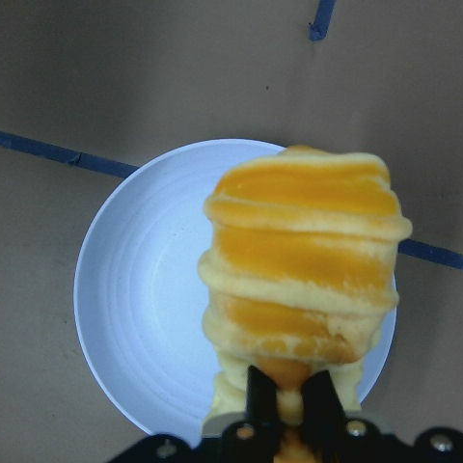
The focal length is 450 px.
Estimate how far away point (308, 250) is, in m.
0.160
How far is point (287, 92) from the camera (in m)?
0.294
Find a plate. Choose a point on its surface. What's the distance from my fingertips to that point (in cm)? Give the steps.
Where the fingertips would meet: at (286, 393), depth ≈ 16.0 cm
Plate: at (141, 296), depth ≈ 30.2 cm
Forward = object depth - fingertip depth = 30.2 - 16.0 = 14.2 cm
Right of the fingertips ≈ -8.7 cm
Down from the fingertips ≈ -1.4 cm
Distance = √(forward² + right² + down²) = √(14.2² + (-8.7)² + (-1.4)²) = 16.7 cm
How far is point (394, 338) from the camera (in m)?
0.293
